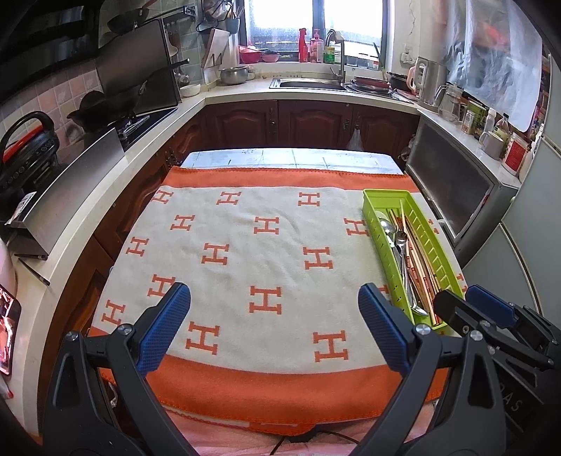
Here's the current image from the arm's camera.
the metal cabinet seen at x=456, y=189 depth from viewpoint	0.610 m
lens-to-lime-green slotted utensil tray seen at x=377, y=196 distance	0.402 m
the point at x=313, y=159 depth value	0.568 m
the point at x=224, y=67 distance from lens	1.034 m
